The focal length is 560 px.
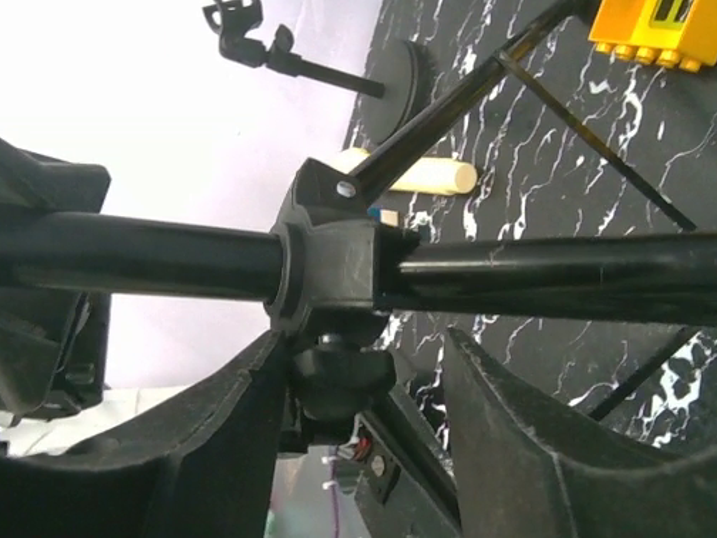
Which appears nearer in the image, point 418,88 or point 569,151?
point 569,151

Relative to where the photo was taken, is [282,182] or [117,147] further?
[282,182]

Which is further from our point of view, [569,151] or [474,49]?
[474,49]

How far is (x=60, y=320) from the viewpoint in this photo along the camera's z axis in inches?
6.53

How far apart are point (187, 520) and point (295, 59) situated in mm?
537

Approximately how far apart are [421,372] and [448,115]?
33.7cm

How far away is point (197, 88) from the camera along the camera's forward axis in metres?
0.699

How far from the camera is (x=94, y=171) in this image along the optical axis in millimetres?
155

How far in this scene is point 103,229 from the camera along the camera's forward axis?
129 millimetres

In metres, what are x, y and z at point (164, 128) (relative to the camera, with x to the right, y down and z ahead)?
(-0.245, -0.177, 0.708)

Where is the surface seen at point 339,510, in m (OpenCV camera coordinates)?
(-0.022, 0.277, 0.641)

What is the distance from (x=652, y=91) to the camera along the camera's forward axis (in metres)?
0.319

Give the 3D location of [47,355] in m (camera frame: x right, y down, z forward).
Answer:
(-0.085, 0.023, 0.153)

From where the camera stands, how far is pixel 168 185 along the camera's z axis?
0.742 m

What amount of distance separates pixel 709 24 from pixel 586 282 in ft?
0.773

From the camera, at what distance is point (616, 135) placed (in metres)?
0.340

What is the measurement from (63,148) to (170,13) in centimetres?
20.7

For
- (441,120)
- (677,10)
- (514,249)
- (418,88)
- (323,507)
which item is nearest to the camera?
(514,249)

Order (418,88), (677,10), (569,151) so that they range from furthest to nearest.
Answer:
(418,88) > (569,151) > (677,10)

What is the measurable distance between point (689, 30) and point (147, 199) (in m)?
0.647

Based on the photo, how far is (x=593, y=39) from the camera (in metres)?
0.321

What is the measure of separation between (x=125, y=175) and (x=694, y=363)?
0.664 metres

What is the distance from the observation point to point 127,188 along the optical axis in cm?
72.5
